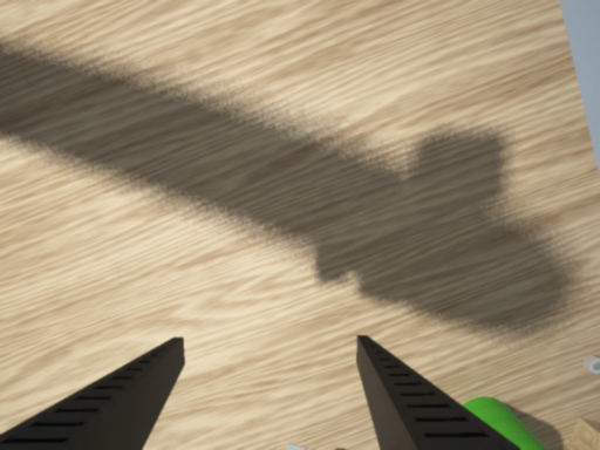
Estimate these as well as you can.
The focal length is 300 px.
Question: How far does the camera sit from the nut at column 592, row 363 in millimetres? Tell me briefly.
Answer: Approximately 334 mm.

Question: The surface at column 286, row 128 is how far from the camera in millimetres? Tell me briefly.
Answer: About 303 mm from the camera.

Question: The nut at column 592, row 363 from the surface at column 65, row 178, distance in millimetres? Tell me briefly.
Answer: Straight line: 592 mm.

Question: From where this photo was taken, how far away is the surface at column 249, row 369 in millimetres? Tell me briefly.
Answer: Roughly 335 mm from the viewpoint.

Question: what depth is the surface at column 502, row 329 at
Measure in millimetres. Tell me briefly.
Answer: About 336 mm.

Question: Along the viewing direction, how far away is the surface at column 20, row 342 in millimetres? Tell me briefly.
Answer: Roughly 326 mm.

